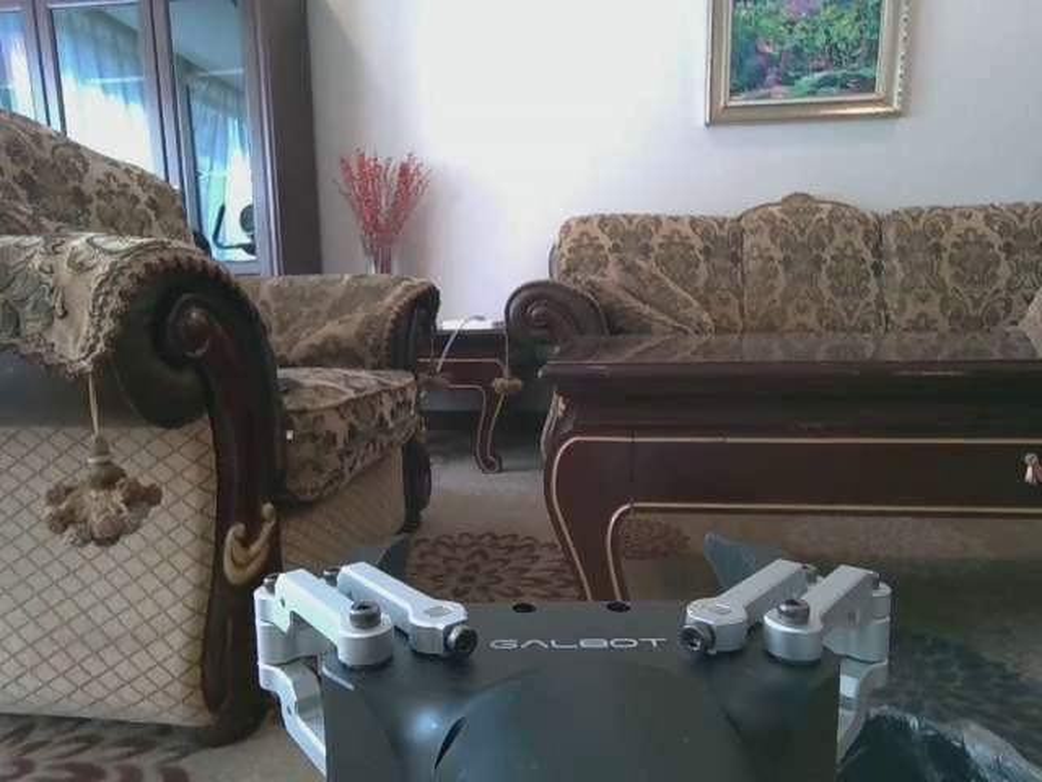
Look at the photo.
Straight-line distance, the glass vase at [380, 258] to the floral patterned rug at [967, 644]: 97 inches.
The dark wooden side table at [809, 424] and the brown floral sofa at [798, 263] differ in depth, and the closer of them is the dark wooden side table.
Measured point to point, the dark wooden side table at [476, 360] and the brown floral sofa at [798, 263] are 53 inches apart.
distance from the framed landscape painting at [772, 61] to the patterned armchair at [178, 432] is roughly 111 inches
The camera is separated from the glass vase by 112 inches.
